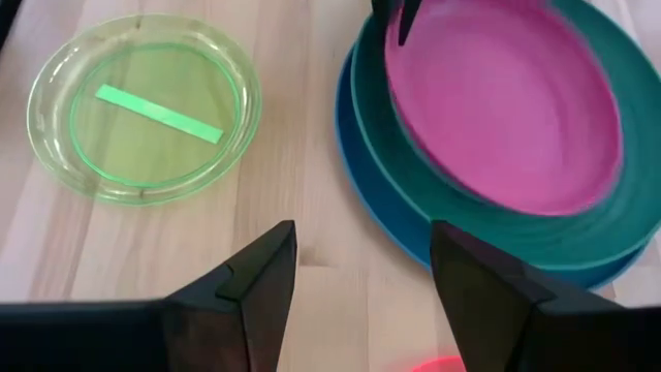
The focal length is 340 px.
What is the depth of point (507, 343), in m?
0.068
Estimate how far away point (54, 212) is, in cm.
22.2
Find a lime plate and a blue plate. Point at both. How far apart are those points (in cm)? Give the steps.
Lime plate: pixel (145, 109), depth: about 25.0 cm
Blue plate: pixel (372, 212), depth: about 22.8 cm
Offset in the image plane: about 18.3 cm
Depth offset = 25.0 - 22.8 = 2.2 cm
Distance = sqrt(offset in the image plane^2 + depth offset^2) = sqrt(18.3^2 + 2.2^2) = 18.4 cm
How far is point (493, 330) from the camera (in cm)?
7.3
